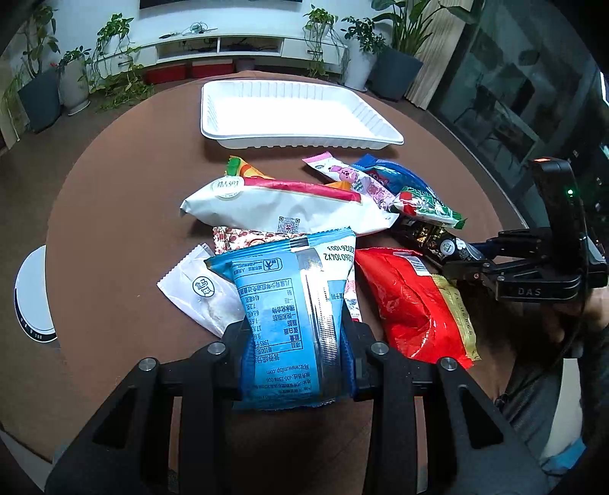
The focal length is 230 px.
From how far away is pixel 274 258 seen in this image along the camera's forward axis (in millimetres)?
97

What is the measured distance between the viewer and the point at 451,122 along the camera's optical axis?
81.55 inches

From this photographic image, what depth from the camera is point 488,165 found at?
1773 millimetres

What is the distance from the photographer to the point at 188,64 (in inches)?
54.15

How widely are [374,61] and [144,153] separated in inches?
90.52

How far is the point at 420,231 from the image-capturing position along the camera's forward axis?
0.708 ft

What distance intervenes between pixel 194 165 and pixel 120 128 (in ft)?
0.777

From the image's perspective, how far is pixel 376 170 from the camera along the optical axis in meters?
0.254

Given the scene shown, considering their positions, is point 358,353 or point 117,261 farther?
point 117,261

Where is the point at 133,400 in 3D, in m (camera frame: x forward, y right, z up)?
(0.048, -0.051, -0.049)

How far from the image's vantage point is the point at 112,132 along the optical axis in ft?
1.006

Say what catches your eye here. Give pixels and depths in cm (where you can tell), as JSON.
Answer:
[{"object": "small white sachet", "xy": [198, 293]}, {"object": "empty white tray", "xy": [301, 142]}, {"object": "light blue snack packet", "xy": [289, 289], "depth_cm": 9.3}]

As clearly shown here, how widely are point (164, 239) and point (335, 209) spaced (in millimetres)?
172

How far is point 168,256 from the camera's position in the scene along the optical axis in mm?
207

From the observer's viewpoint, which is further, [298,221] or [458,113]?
[458,113]

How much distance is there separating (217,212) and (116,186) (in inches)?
7.88

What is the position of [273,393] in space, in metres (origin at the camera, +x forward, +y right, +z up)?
(0.083, -0.010, -0.061)
